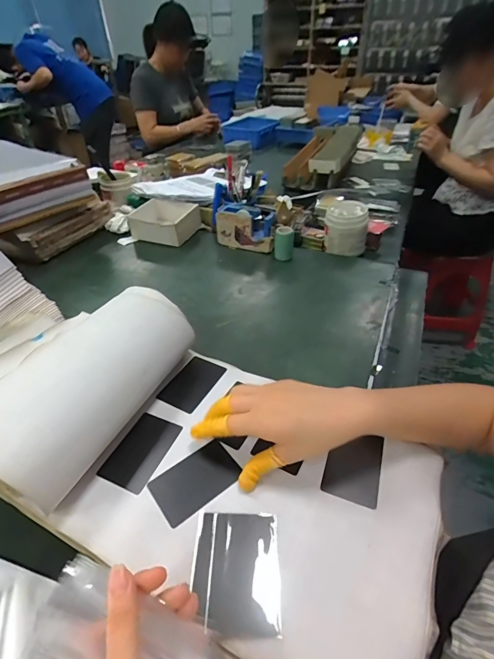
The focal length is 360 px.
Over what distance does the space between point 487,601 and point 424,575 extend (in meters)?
0.044

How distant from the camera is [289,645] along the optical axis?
0.265 meters

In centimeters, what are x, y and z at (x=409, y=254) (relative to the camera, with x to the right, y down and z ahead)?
(62.9, -28.9, 139.0)

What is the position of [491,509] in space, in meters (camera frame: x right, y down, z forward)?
(0.764, 0.560, 1.118)

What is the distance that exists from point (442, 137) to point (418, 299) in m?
0.731

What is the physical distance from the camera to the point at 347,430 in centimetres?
33.7

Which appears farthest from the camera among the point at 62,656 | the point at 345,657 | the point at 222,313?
the point at 222,313

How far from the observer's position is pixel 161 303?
0.459 m

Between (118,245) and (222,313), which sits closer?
(222,313)

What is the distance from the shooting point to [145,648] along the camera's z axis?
23.1 cm

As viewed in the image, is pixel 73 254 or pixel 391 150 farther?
pixel 391 150

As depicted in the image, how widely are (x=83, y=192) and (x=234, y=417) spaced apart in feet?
2.414

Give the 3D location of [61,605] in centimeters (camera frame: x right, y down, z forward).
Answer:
(-11.5, 17.0, 22.1)

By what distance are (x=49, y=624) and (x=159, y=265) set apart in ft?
2.166

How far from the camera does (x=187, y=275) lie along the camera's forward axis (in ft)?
2.499

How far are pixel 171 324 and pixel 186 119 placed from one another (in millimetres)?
1572

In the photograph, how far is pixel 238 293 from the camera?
27.89 inches

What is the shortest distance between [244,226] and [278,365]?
0.383 m

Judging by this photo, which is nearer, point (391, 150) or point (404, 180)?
point (404, 180)

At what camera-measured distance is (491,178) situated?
3.875 ft

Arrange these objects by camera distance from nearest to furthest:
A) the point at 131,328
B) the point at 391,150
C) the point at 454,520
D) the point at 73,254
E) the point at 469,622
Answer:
the point at 469,622, the point at 131,328, the point at 73,254, the point at 454,520, the point at 391,150

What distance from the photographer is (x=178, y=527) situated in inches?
12.81

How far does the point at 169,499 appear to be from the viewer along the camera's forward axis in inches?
13.69
